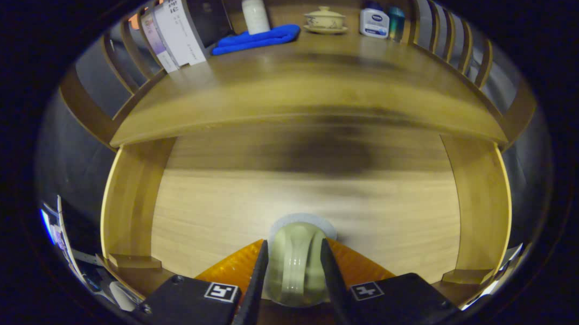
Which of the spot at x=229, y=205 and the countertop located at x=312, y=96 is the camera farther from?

the spot at x=229, y=205

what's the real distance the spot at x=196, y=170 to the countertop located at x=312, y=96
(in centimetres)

21.8 cm

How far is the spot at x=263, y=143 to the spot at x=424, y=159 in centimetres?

25.0 cm

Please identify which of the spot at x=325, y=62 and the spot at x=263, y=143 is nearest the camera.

the spot at x=325, y=62

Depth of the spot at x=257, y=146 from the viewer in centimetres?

25.1 cm

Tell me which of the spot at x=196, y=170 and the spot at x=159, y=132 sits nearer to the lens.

the spot at x=159, y=132

